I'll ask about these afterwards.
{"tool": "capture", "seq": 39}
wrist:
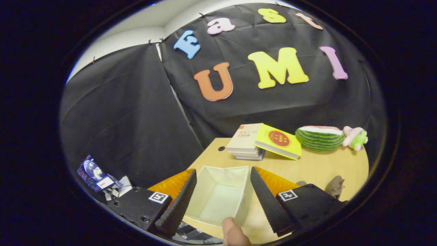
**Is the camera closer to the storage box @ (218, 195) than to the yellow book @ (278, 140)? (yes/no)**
Yes

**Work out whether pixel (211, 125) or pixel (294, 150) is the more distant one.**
Pixel (211, 125)

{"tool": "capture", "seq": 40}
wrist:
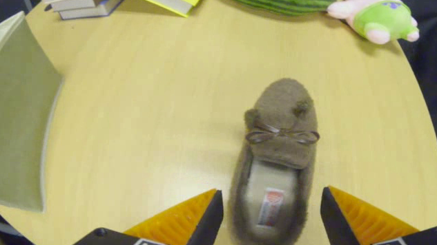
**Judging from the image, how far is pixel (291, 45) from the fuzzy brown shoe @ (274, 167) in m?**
0.28 metres

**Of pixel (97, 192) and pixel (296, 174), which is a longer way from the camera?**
Pixel (97, 192)

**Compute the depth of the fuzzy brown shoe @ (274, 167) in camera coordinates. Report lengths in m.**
0.22 metres

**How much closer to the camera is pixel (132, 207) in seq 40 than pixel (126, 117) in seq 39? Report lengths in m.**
0.44 metres

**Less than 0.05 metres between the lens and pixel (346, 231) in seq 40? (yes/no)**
No

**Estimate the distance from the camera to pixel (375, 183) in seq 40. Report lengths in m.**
0.25 metres

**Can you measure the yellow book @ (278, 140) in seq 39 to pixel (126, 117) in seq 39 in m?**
1.13 metres

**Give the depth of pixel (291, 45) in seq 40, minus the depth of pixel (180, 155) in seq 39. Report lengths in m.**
-0.62 metres

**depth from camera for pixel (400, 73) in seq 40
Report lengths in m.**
0.36 metres

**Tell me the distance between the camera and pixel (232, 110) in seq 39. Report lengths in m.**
0.87 metres

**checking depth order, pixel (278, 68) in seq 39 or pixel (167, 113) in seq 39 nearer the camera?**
Pixel (278, 68) in seq 39

